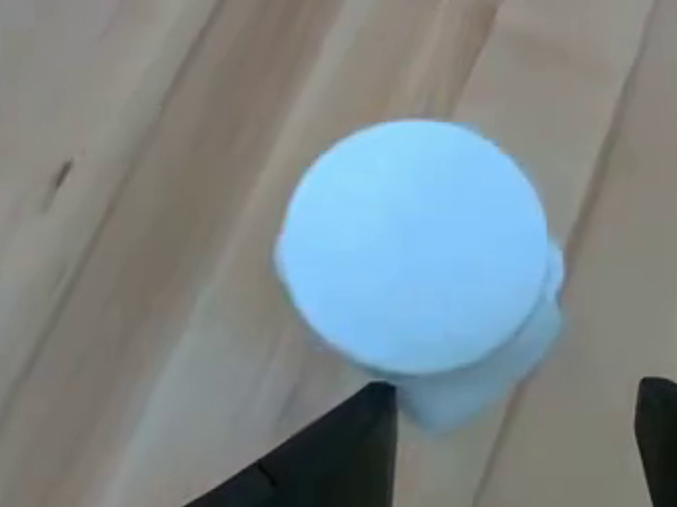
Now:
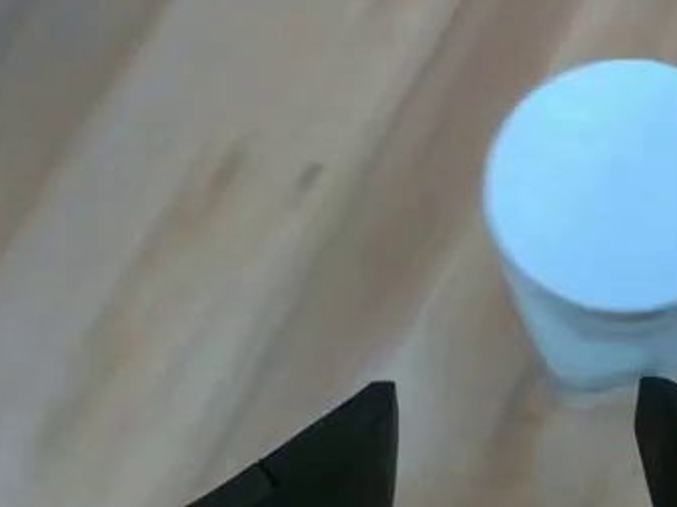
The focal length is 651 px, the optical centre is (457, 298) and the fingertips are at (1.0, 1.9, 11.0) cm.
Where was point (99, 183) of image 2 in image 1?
out of view
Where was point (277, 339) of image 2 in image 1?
[37, 348]
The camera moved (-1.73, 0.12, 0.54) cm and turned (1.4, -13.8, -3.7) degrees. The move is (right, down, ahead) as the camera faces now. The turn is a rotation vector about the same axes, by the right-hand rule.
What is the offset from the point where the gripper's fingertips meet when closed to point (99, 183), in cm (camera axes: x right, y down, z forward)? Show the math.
In image 1: out of view, so can't triangulate
Depth by eye ≈ 20.5 cm
Right of the camera = (x - centre x) * depth / focal length = (99 - 457) * 20.5 / 651 = -11.3 cm
Down from the camera = (y - centre y) * depth / focal length = (183 - 298) * 20.5 / 651 = -3.6 cm
From the fingertips = (right, down, depth) - fingertips = (-11.3, -3.6, 20.5) - (1.0, 1.9, 11.0) = (-12.3, -5.5, 9.5) cm
Between the fingers? no
